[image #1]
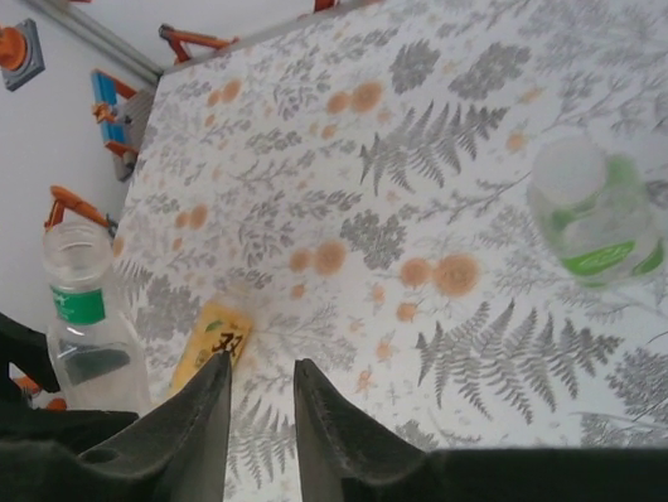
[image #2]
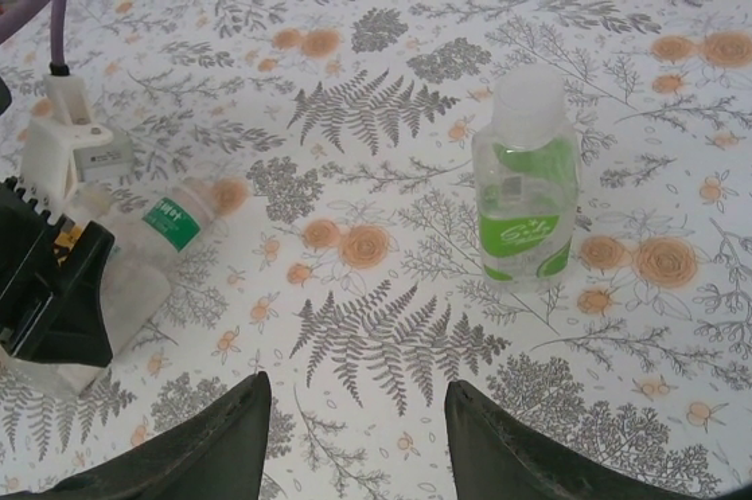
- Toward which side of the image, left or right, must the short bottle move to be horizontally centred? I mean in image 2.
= left
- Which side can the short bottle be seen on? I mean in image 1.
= left
